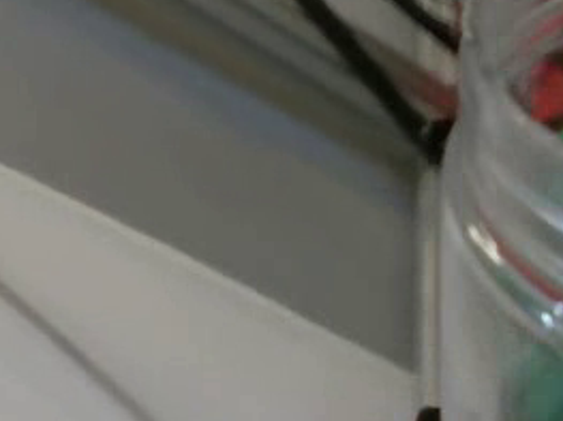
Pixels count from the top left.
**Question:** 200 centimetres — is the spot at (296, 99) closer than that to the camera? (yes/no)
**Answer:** Yes

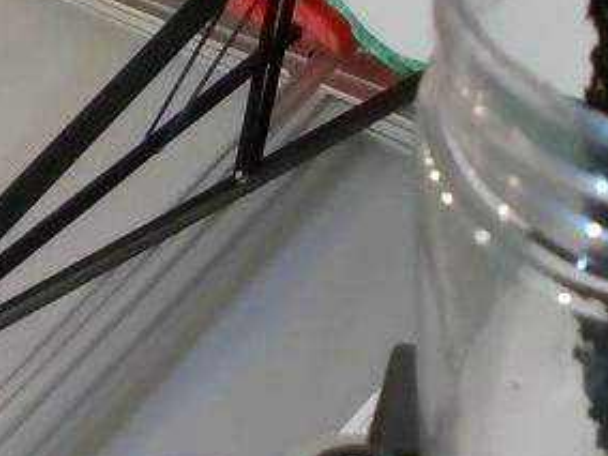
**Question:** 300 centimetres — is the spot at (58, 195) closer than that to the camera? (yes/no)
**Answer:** Yes

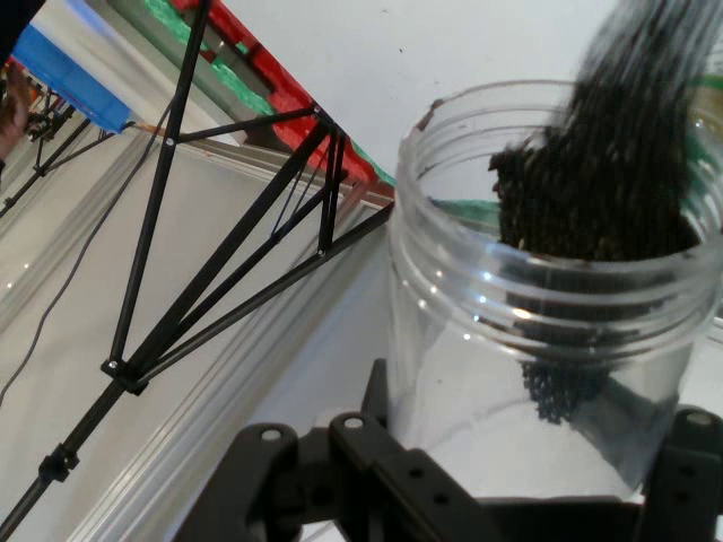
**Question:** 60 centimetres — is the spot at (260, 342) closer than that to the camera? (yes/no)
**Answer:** No

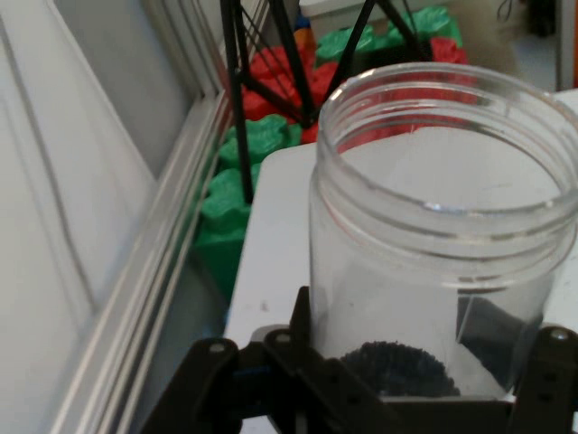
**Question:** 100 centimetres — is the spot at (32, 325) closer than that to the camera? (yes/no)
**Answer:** Yes

